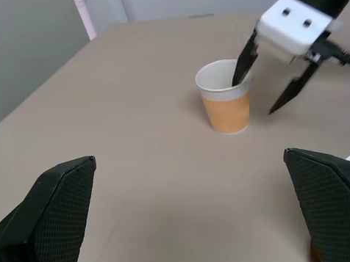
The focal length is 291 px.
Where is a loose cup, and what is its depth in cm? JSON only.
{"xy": [225, 95], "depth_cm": 35.4}
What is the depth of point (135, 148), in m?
0.428
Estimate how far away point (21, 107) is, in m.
0.638
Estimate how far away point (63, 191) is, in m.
0.074
